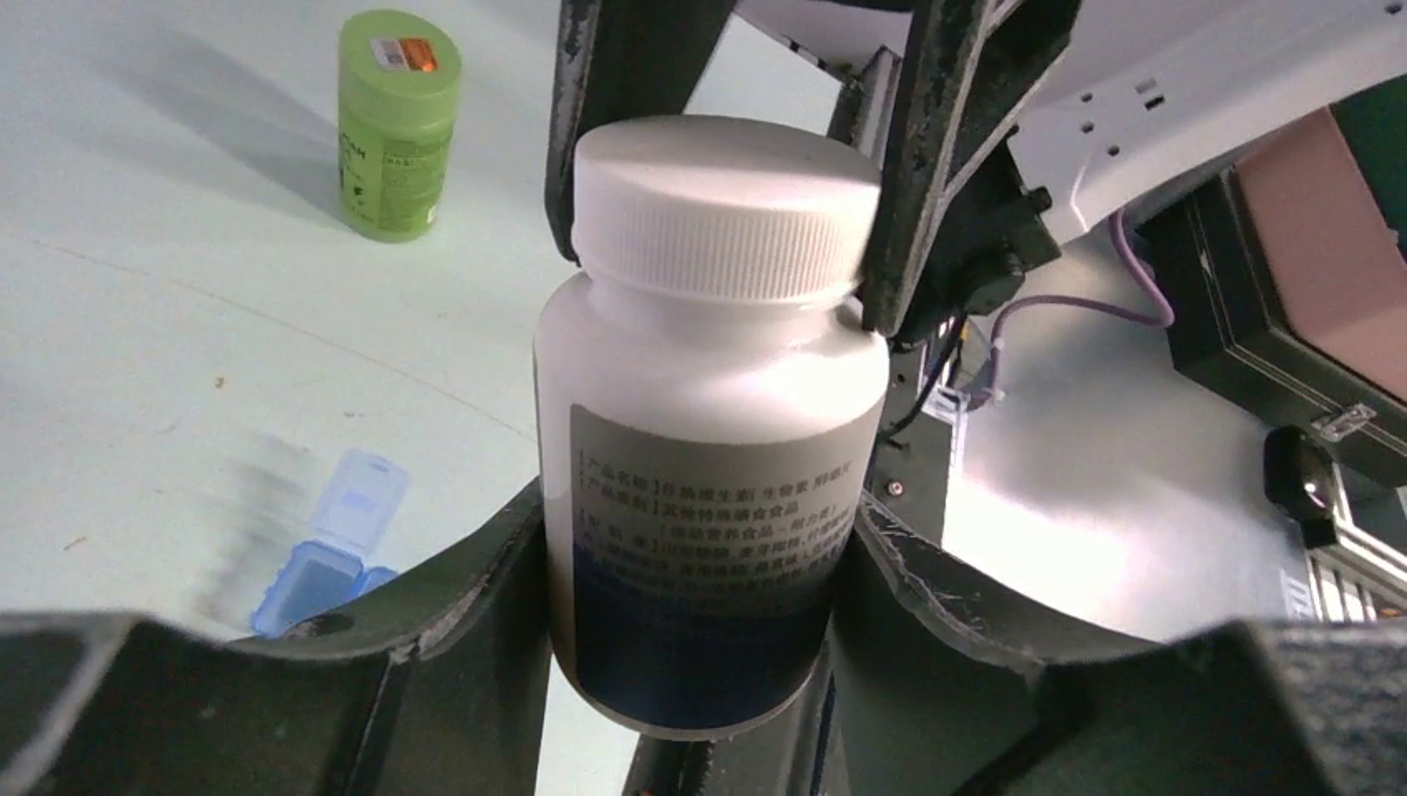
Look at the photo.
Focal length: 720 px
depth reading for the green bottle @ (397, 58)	0.30 meters
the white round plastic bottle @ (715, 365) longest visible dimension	0.09 meters
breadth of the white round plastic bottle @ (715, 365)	0.05 meters
